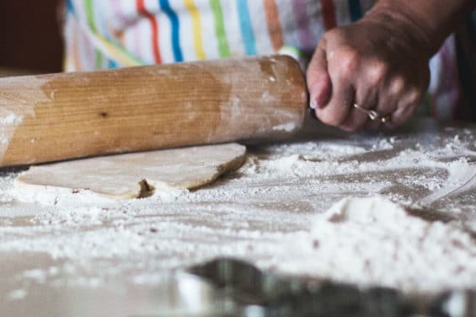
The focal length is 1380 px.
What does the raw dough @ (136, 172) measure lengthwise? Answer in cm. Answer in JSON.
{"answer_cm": 15.8}
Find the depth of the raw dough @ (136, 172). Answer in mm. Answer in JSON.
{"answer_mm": 951}
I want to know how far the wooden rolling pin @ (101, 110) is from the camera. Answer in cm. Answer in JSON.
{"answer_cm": 97.4}
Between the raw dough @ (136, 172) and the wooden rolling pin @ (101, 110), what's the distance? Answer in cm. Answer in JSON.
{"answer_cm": 5.4}
